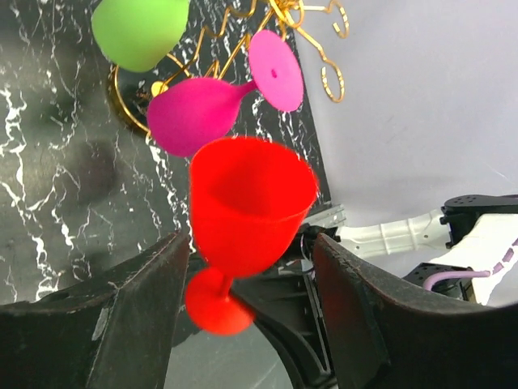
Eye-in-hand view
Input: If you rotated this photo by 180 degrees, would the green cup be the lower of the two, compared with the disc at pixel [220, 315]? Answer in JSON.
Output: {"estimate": "yes"}
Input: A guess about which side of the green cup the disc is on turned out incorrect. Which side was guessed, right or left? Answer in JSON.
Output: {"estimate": "left"}
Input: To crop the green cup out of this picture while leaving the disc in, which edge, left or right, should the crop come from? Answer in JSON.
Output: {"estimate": "left"}
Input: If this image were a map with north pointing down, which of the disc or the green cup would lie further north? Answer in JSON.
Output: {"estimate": "the disc"}
